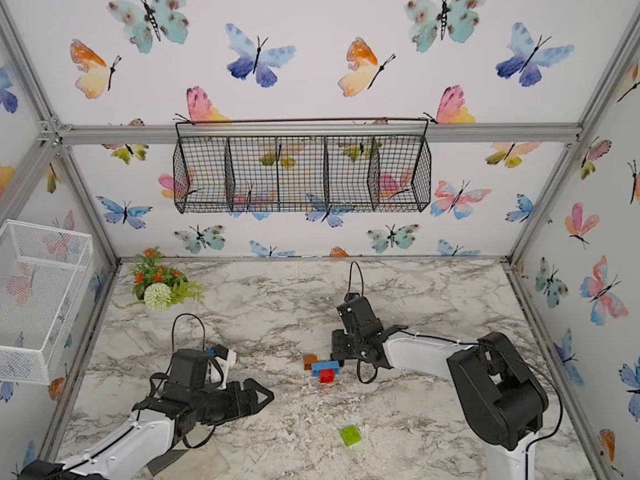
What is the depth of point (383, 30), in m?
0.82
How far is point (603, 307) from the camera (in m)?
0.92
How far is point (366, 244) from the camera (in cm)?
124.4
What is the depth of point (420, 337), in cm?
69.3
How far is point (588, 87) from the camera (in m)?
0.90
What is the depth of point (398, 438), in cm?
90.4
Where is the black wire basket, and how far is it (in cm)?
(242, 164), 99.9 cm
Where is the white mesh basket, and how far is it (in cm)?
(21, 296), 88.8 cm
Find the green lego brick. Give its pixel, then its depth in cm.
(351, 435), 89.1 cm
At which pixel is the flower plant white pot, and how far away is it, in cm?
(165, 292), 94.0 cm
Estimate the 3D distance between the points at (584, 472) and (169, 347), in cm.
94.7
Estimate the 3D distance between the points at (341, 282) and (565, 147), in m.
0.62
